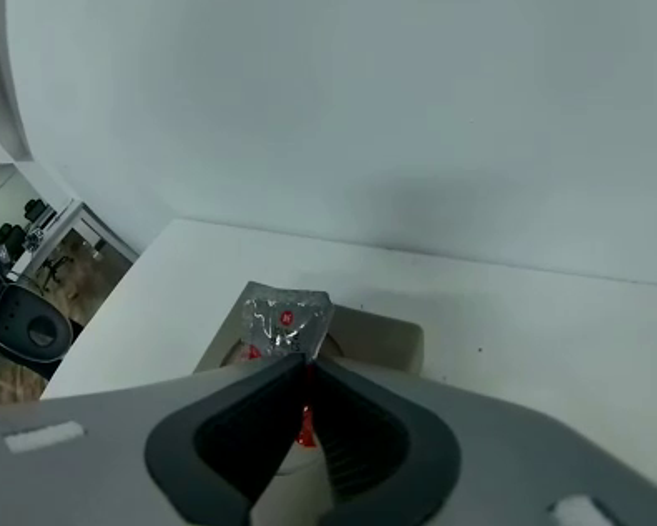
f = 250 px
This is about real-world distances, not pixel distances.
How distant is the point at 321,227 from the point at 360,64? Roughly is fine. 166 mm
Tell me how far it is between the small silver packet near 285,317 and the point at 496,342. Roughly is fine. 146 mm
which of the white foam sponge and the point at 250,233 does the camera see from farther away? white foam sponge not visible
